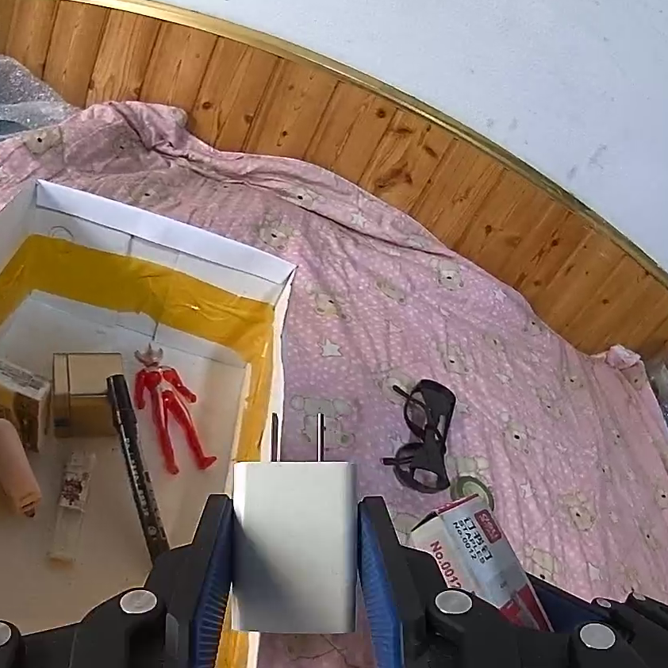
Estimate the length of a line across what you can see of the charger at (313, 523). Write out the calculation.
Actual size: about 2.8 cm
Edges: (237, 523), (356, 524)
Size in the image = sqrt((356 - 237)^2 + (524 - 523)^2) = 119 px
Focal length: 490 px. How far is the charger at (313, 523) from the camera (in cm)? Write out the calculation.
Depth = focal length * actual size / size in the image = 490 * 2.8 / 119 = 11.5 cm
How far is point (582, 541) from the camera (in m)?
0.469
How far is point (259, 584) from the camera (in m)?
0.108
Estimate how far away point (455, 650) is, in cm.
7.0
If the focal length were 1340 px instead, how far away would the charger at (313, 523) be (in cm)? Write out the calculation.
Depth = focal length * actual size / size in the image = 1340 * 2.8 / 119 = 31.5 cm
